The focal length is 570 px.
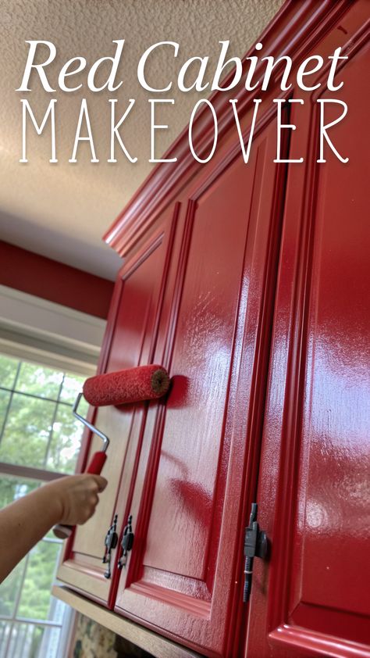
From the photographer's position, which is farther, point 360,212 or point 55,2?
point 55,2

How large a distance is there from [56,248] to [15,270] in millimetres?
178

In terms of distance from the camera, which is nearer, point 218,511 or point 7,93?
point 218,511

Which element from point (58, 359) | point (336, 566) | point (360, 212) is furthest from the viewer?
point (58, 359)

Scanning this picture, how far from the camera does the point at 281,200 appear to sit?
3.07 feet

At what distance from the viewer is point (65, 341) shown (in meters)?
2.24

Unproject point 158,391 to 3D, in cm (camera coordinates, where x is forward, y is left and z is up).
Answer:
(113, 5, -12)

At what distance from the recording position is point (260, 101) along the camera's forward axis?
3.57 feet

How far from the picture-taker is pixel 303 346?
77 cm

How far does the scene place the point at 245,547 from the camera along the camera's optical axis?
0.74 m

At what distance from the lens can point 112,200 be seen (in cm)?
183

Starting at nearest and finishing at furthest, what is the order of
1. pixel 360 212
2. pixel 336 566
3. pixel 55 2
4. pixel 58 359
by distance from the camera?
pixel 336 566 → pixel 360 212 → pixel 55 2 → pixel 58 359

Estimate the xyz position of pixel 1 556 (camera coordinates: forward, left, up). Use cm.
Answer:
(82, 26, -33)

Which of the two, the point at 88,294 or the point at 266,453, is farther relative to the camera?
the point at 88,294

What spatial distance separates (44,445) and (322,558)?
1687 millimetres

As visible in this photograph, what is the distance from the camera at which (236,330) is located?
950 millimetres

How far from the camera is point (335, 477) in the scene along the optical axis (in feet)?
2.17

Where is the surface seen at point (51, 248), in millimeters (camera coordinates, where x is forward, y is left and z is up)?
(2197, 514, 309)

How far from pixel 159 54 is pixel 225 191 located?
0.36 meters

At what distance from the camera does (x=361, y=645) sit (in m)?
0.57

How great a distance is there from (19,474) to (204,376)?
4.29 feet

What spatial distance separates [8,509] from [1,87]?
1.05 meters

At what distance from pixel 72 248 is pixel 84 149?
0.61 m
